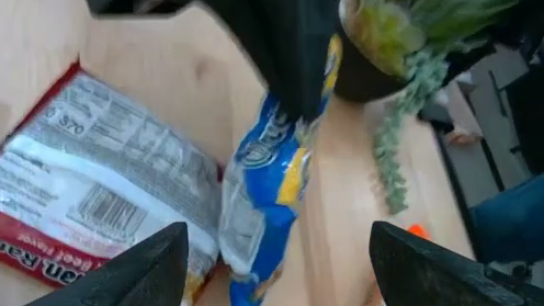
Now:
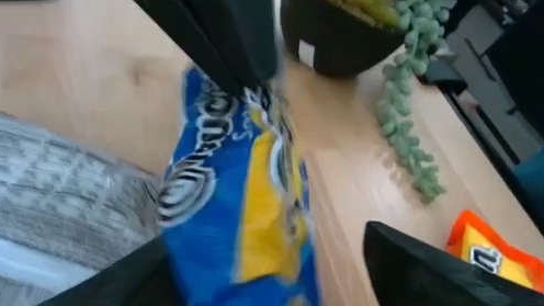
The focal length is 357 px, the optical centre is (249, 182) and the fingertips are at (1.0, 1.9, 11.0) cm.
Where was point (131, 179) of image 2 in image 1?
[194, 154]
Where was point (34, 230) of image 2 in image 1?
[140, 176]
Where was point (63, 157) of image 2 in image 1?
[155, 130]
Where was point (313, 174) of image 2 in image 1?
[313, 176]
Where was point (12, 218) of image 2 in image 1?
[128, 165]
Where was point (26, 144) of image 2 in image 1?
[133, 117]
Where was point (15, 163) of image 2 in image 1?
[126, 129]
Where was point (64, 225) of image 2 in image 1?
[156, 176]
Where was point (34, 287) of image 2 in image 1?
[138, 208]
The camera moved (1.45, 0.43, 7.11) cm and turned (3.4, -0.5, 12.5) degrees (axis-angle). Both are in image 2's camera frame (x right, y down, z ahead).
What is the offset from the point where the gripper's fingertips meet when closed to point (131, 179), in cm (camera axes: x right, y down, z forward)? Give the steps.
Match in image 1: (194, 154)
Lens distortion: small
Without the rotation = (194, 154) rotated by (-3.4, 0.5, -12.5) degrees = (195, 187)
Shift in x = 195 − 131 = 64 px
Pixels from centre = 195 − 249 = -54 px
Depth = (focal length × move right − pixels from centre × move ahead) ÷ shift = (357 × 1.45 − (-54) × 7.11) ÷ 64 = (517.65 − (-383.94)) ÷ 64 = 901.59 ÷ 64 = 14.1 cm
Right of the camera = (x − centre x) × depth ÷ focal length = (131 − 249) × 14.1 ÷ 357 = -4.7 cm
Down from the camera = (y − centre y) × depth ÷ focal length = (179 − 182) × 14.1 ÷ 357 = -0.1 cm
Offset = (right, down, depth) − fingertips = (-4.7, -0.1, 14.1) − (1.0, 1.9, 11.0) = (-5.7, -2.0, 3.1) cm
Would the fingertips close on that exact spot? no
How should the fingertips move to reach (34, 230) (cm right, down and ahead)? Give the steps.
Match in image 1: (140, 176)
Lens distortion: small
Without the rotation = (140, 176) rotated by (-3.4, 0.5, -12.5) degrees = (147, 220)
Shift in x = 147 − 34 = 113 px
Pixels from centre = 147 − 249 = -102 px
Depth = (focal length × move right − pixels from centre × move ahead) ÷ shift = (357 × 1.45 − (-102) × 7.11) ÷ 113 = (517.65 − (-725.22)) ÷ 113 = 1242.87 ÷ 113 = 11.0 cm
Right of the camera = (x − centre x) × depth ÷ focal length = (34 − 249) × 11.0 ÷ 357 = -6.6 cm
Down from the camera = (y − centre y) × depth ÷ focal length = (230 − 182) × 11.0 ÷ 357 = 1.5 cm
Offset = (right, down, depth) − fingertips = (-6.6, 1.5, 11.0) − (1.0, 1.9, 11.0) = (-7.6, -0.4, 0.0) cm
Would the fingertips close on that exact spot? no
